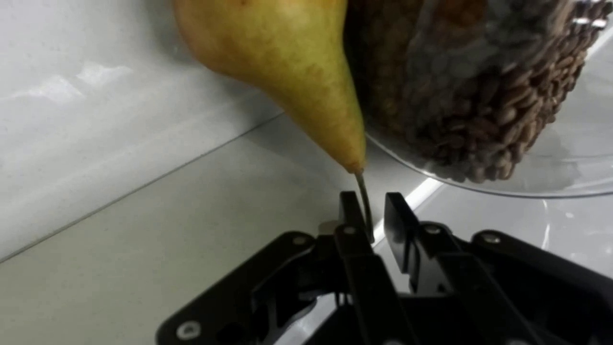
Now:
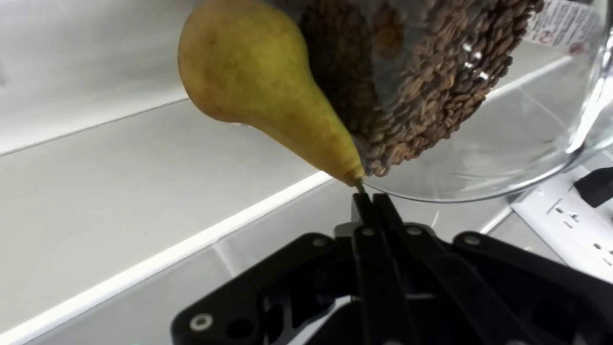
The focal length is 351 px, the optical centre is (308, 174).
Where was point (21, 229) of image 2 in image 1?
out of view
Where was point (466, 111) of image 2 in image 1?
[571, 80]
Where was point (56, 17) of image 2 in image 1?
[53, 57]
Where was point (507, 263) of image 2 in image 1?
on the gripper
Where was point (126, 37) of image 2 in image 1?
[143, 73]
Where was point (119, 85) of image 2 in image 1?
[144, 139]
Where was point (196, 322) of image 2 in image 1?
on the gripper
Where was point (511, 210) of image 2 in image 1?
out of view
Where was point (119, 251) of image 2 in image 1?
out of view
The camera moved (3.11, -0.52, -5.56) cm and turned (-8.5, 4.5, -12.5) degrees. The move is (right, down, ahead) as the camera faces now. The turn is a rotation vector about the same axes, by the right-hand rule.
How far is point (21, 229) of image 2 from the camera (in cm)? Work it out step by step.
In image 1: out of view, so can't triangulate
Depth by eye ≈ 18.5 cm
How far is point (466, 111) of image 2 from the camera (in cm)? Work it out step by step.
In image 1: (571, 80)
Lens distortion: small
Corrected for the turn = (571, 80) rotated by (8.5, -4.5, 12.5) degrees = (558, 86)
Shift in x = 558 - 466 = 92 px
Pixels from centre = 558 - 308 = 250 px
Depth = (focal length · move right - pixels from centre · move ahead) / shift = (351 · 3.11 - 250 · (-5.56)) / 92 = (1091.61 - (-1390)) / 92 = 2481.61 / 92 = 27.0 cm
